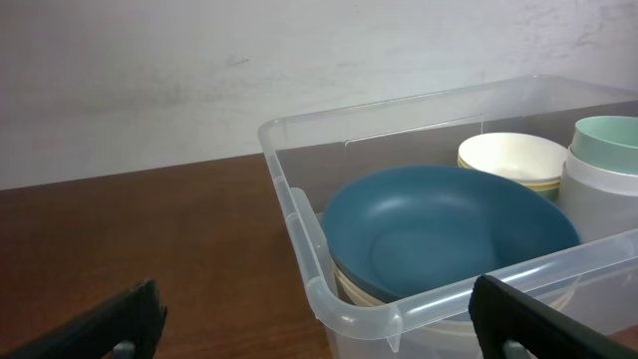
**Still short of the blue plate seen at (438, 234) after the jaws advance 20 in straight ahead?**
Nope

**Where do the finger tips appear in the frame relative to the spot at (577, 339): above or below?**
Above

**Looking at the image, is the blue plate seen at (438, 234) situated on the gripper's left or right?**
right

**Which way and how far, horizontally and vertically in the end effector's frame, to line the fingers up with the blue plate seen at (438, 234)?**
4.7 in right and 4.8 in down

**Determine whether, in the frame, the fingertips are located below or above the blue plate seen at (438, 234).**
Below

